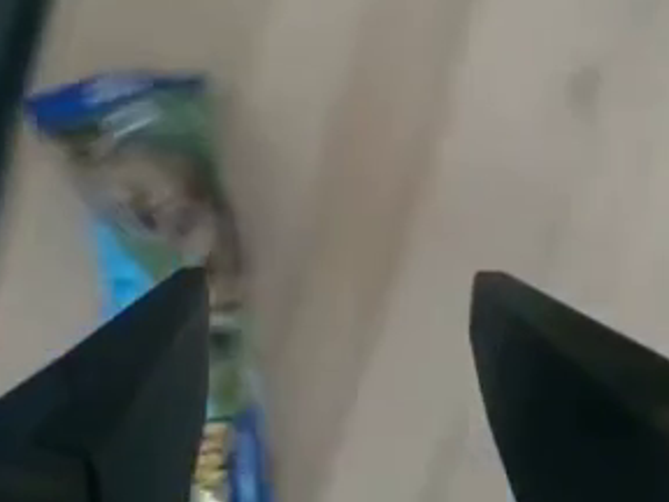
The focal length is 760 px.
1. The blue bar located at (163, 210) or pixel (29, 398): which one is nearer the camera? Answer in a sentence.
The closer one is pixel (29, 398).
